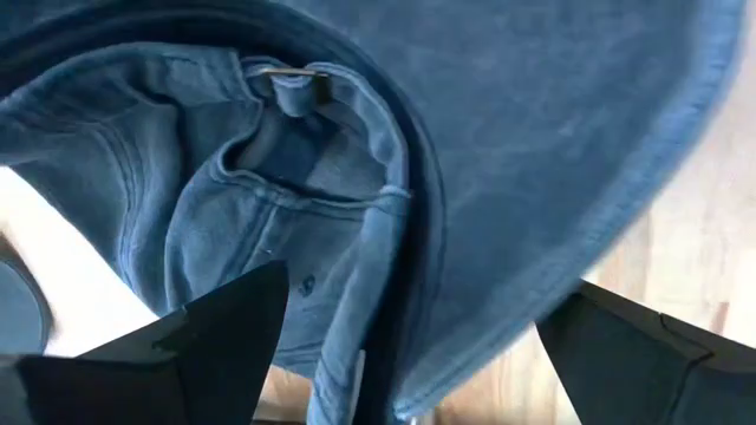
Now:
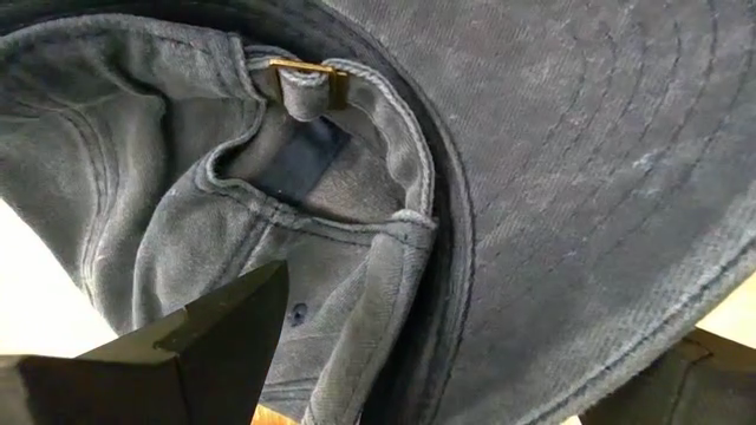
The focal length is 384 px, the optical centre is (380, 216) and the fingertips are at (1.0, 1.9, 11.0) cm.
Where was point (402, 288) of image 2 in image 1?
[388, 252]
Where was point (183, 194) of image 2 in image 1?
[200, 186]
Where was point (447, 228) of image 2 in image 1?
[421, 197]
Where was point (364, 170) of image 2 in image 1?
[353, 154]
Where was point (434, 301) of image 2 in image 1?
[415, 258]
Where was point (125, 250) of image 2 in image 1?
[155, 239]
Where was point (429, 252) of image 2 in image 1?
[407, 218]
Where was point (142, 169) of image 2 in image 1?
[163, 167]
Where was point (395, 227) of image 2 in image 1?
[381, 201]
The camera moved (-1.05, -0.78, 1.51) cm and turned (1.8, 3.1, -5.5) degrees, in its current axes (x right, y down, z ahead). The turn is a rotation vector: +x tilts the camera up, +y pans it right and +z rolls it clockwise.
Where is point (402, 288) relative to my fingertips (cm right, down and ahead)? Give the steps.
Same point in image 1: (388, 252)
Lens distortion: small
Without the rotation = (388, 252) rotated by (-1.8, -3.1, 5.5) degrees = (363, 264)
Shift in x = 363 - 402 = -39 px
Pixels from centre = 363 - 380 = -17 px
Depth = (focal length * move right - pixels from centre * move ahead) / shift = (384 * (-1.05) - (-17) * 1.51) / (-39) = (-403.2 - (-25.67)) / (-39) = -377.53 / (-39) = 9.7 cm
Right of the camera = (x - centre x) * depth / focal length = (402 - 380) * 9.7 / 384 = 0.6 cm
Down from the camera = (y - centre y) * depth / focal length = (288 - 216) * 9.7 / 384 = 1.8 cm
From the fingertips = (right, down, depth) - fingertips = (0.6, 1.8, 9.7) - (1.0, 1.9, 11.0) = (-0.4, -0.1, -1.3) cm
If I closed now, would that point be between the fingertips? yes
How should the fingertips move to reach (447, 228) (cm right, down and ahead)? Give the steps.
Same point in image 1: (421, 197)
Lens distortion: small
Without the rotation = (421, 197) rotated by (-1.8, -3.1, 5.5) degrees = (401, 212)
Shift in x = 401 - 447 = -46 px
Pixels from centre = 401 - 380 = 21 px
Depth = (focal length * move right - pixels from centre * move ahead) / shift = (384 * (-1.05) - 21 * 1.51) / (-46) = (-403.2 - 31.71) / (-46) = -434.91 / (-46) = 9.5 cm
Right of the camera = (x - centre x) * depth / focal length = (447 - 380) * 9.5 / 384 = 1.7 cm
Down from the camera = (y - centre y) * depth / focal length = (228 - 216) * 9.5 / 384 = 0.3 cm
From the fingertips = (right, down, depth) - fingertips = (1.7, 0.3, 9.5) - (1.0, 1.9, 11.0) = (0.7, -1.6, -1.5) cm
If I closed now, would that point be between the fingertips? no
